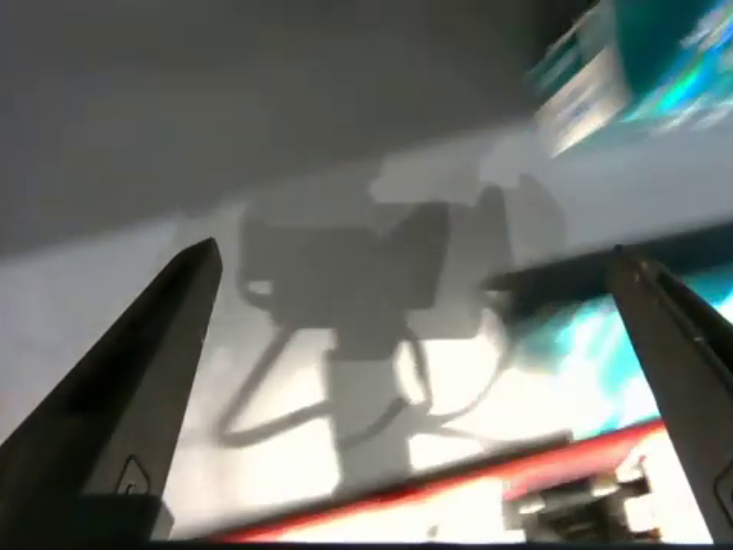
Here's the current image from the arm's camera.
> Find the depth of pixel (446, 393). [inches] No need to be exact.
8 inches.
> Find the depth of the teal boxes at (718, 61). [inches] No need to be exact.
7 inches.
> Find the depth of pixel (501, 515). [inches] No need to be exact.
9 inches.
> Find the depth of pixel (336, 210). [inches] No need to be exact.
8 inches.
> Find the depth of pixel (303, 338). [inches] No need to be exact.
8 inches.
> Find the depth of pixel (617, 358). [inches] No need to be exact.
8 inches.
